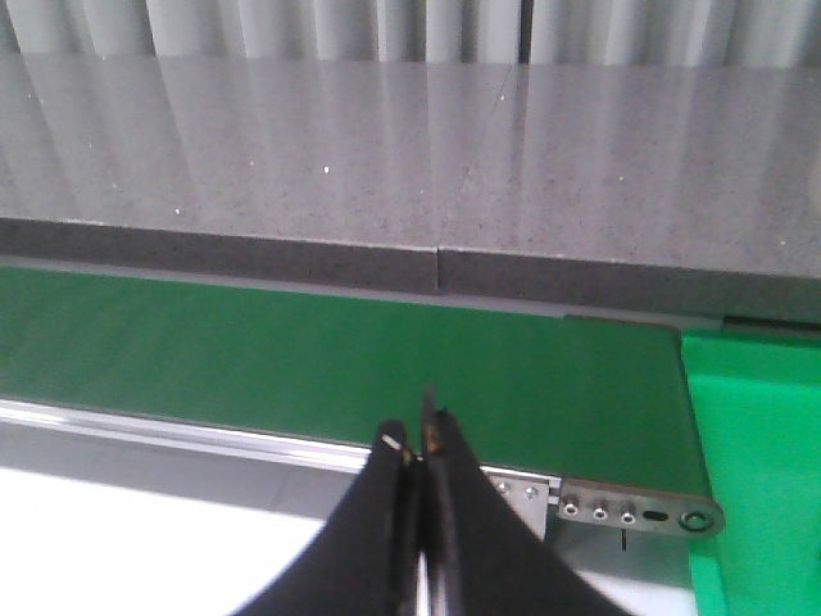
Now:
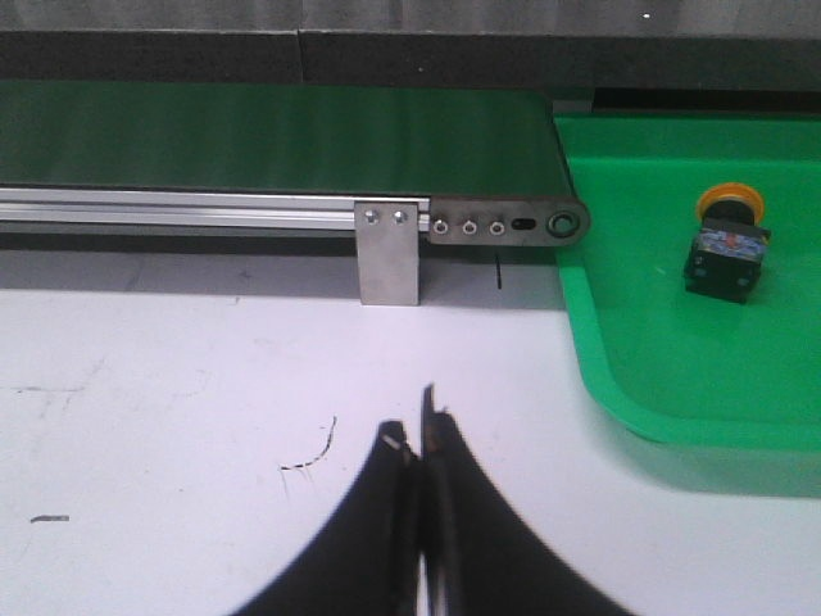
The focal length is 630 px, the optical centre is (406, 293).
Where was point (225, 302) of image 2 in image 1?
hidden
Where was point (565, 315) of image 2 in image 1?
[692, 595]
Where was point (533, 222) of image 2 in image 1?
[665, 515]
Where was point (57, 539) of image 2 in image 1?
out of view
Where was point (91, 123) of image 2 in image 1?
[256, 347]
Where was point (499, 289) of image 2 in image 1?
[623, 550]
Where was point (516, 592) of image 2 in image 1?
on the gripper
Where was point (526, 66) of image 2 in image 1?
[656, 291]
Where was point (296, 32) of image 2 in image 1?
[436, 249]
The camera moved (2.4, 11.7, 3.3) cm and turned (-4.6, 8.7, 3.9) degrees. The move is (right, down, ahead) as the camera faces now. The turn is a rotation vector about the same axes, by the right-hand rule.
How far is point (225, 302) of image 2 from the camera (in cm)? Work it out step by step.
Match in image 1: hidden, so can't triangulate
Depth by eye ≈ 36.9 cm
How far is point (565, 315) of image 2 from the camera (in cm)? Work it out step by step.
Match in image 1: (692, 595)
Lens distortion: small
With the camera's turn undone = (692, 595) rotated by (4.6, -8.7, -3.9) degrees = (592, 505)
Shift in y = 505 - 315 = 190 px
Pixels from centre = 505 - 293 = 212 px
Depth = (focal length × move down - pixels from centre × move ahead) / shift = (630 × 11.7 - 212 × 3.3) / 190 = (7371 - 699.6) / 190 = 6671.4 / 190 = 35.1 cm
